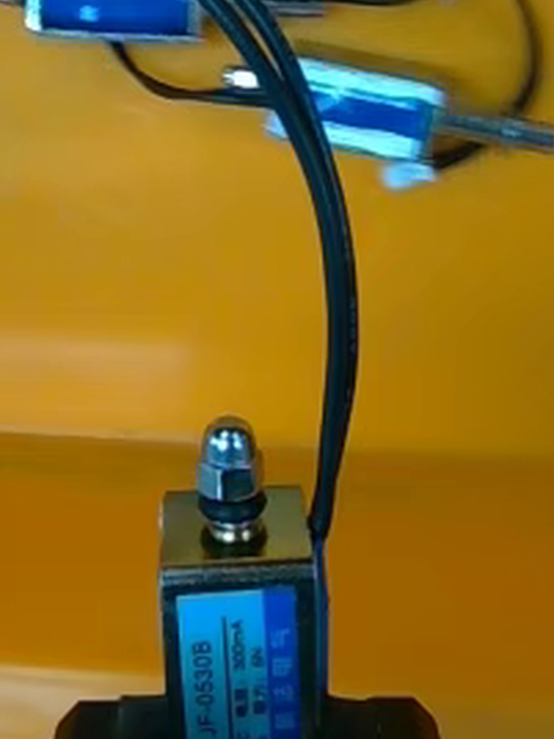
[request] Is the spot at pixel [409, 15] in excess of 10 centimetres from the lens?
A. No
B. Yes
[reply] B.
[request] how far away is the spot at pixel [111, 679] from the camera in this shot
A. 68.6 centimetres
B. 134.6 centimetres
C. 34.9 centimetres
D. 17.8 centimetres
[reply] D.
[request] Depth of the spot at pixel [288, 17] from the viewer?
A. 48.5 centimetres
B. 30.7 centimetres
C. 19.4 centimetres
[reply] C.
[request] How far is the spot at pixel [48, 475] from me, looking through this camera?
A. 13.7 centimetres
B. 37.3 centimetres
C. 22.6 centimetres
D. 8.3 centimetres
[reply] C.
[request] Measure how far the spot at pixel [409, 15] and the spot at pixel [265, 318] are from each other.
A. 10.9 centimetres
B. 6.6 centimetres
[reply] B.
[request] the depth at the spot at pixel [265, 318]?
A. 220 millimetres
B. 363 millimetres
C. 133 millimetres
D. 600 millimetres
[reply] A.
